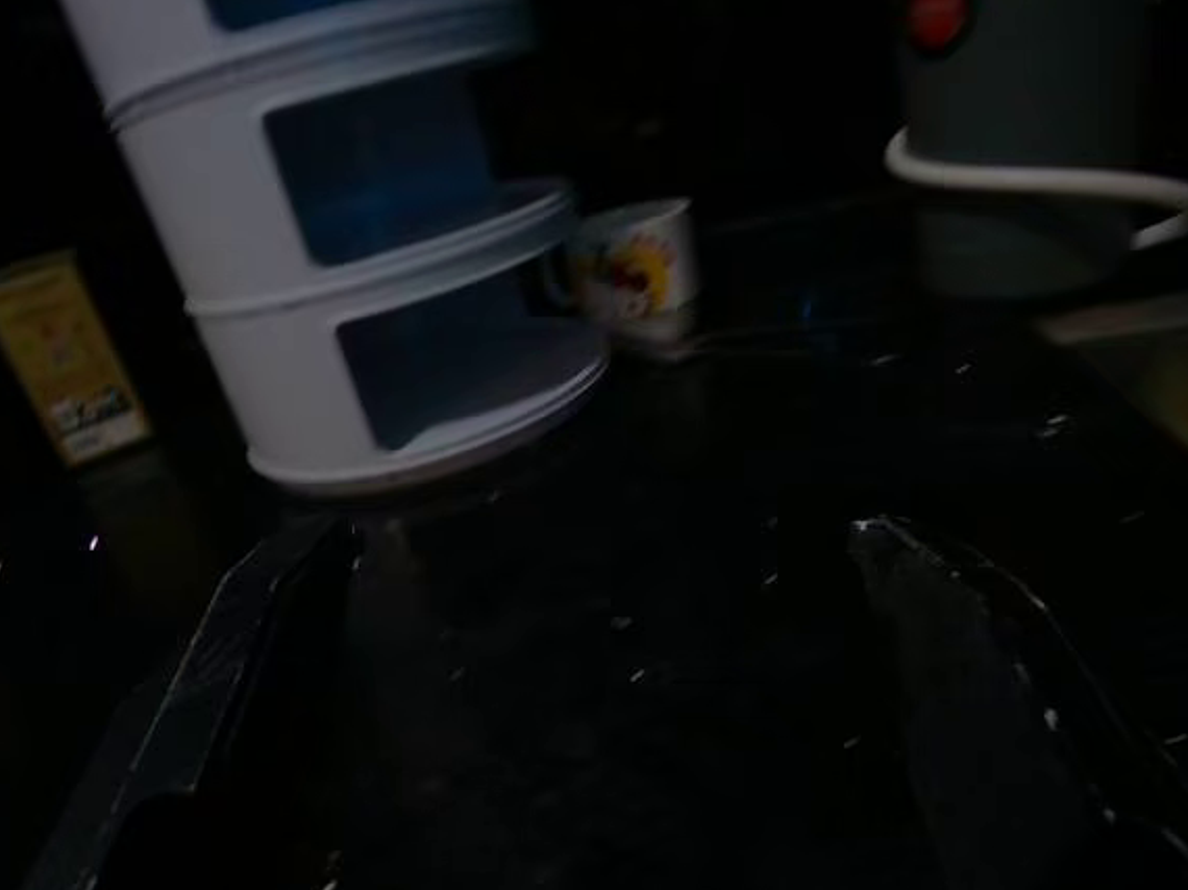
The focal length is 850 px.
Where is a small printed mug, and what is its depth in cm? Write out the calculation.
Pixel: (634, 267)
Opposite edges: (575, 288), (697, 272)
Apparent size = √((697 − 575)² + (288 − 272)²) = 123 px
Real size ≈ 7.8 cm
Depth = focal length × real size / apparent size = 850 × 7.8 / 123 = 53.9 cm
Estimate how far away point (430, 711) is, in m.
0.279
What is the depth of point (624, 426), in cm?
45.4
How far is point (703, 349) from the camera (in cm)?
52.5
